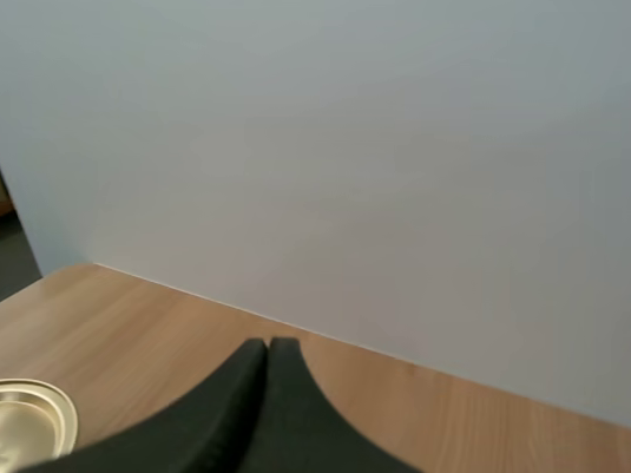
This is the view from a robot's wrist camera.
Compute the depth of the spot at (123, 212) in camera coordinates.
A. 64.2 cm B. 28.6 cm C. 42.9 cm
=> A
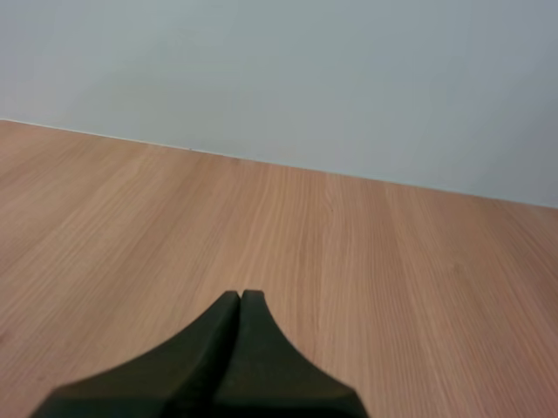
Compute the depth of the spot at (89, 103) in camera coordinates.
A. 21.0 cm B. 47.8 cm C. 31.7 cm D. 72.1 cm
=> B
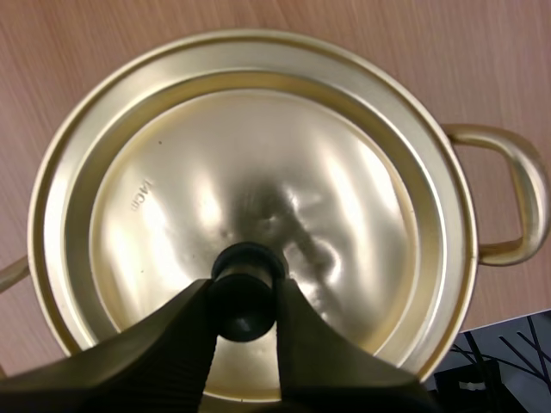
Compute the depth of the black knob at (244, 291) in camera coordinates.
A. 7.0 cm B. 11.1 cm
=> B
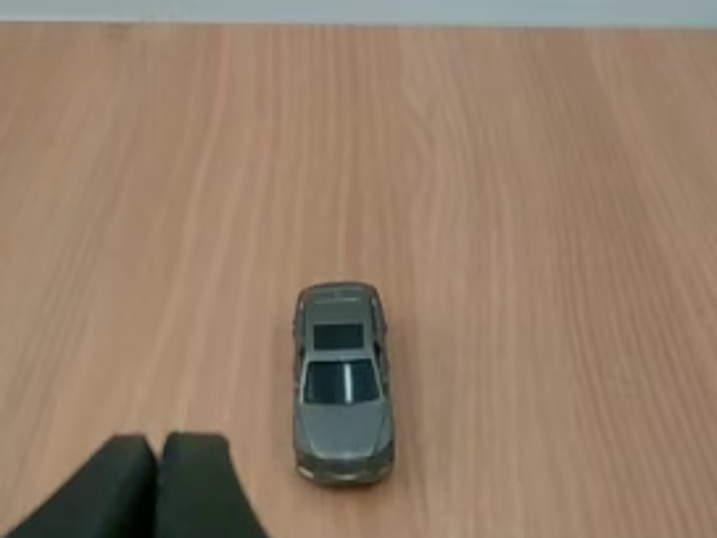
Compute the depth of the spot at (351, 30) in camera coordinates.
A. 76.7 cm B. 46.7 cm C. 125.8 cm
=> B
